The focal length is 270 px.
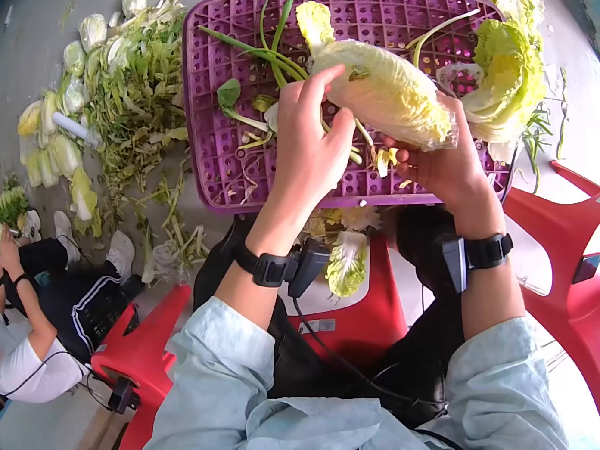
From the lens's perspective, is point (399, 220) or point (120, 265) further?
point (120, 265)

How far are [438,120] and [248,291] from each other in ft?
0.89

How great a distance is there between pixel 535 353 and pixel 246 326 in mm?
1603

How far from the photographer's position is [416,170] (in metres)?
0.32

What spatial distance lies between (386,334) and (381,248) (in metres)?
0.33

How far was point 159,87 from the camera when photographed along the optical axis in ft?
2.13

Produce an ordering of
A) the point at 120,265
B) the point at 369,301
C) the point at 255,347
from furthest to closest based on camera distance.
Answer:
the point at 120,265 → the point at 369,301 → the point at 255,347

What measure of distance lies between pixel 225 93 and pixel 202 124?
0.08 meters

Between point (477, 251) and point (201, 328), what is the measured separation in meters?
0.32

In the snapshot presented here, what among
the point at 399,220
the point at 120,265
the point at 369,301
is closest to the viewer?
the point at 369,301

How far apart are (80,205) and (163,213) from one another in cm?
45.6

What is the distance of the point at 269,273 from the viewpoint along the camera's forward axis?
26.5 cm

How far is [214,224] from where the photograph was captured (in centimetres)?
89.8

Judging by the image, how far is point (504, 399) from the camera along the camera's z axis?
0.537 feet

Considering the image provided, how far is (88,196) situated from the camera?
33.81 inches

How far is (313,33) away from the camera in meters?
0.30

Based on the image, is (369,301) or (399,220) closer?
(369,301)

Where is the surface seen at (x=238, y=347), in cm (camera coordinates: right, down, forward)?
(-7.0, 13.5, 26.7)

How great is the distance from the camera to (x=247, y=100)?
394mm

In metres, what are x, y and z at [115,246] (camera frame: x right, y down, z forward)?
(-0.761, 0.078, 0.892)

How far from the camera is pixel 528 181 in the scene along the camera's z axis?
702 millimetres

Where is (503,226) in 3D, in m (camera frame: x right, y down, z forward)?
(0.236, -0.001, 0.243)
